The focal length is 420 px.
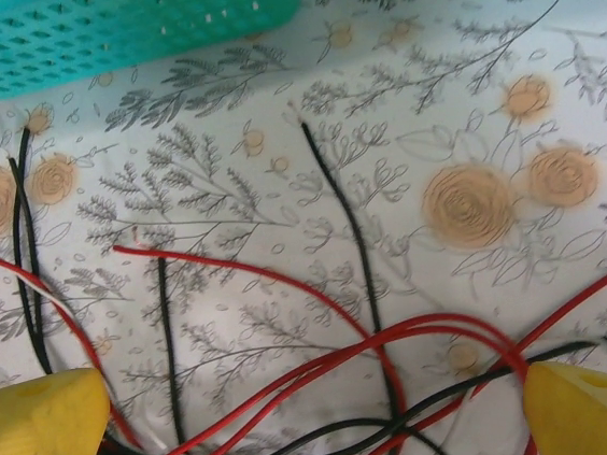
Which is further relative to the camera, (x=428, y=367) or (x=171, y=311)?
(x=171, y=311)

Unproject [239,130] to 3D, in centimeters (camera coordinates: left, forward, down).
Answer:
(3.3, 21.6, -5.0)

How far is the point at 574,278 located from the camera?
0.566 ft

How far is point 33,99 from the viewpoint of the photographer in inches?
9.76

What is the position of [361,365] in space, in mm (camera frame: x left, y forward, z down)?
(-26, 187, 62)

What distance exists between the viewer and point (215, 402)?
20.0 centimetres

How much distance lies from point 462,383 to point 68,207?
0.219 meters

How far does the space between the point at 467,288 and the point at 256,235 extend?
0.100 meters

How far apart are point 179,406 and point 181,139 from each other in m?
0.135

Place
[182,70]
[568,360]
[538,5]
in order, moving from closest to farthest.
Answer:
[568,360], [538,5], [182,70]

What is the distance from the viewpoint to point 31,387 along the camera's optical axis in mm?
82

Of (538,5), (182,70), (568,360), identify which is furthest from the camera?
(182,70)

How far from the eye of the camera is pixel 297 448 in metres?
0.186

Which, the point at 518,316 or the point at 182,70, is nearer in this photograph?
the point at 518,316

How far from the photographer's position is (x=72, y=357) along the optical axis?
0.221 m

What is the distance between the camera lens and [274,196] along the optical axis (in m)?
0.207

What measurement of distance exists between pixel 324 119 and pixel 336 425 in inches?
5.57

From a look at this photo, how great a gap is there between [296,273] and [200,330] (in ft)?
0.182

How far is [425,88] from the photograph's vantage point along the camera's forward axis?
197 millimetres

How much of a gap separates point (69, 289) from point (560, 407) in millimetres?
229

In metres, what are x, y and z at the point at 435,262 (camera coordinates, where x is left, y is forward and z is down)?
(-0.059, 0.186, 0.016)

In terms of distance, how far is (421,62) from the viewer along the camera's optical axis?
0.653 feet
